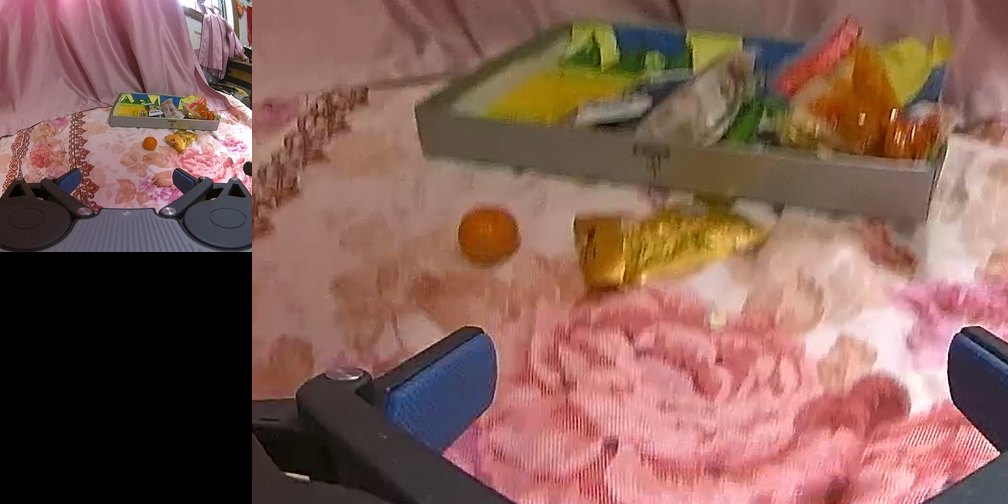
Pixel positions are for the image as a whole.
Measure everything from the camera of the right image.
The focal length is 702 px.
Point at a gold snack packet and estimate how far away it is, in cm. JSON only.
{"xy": [663, 242], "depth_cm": 36.8}
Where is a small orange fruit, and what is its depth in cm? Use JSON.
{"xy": [488, 235], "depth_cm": 35.6}
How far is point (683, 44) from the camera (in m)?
0.64
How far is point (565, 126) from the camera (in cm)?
42.6
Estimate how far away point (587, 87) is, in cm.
59.0
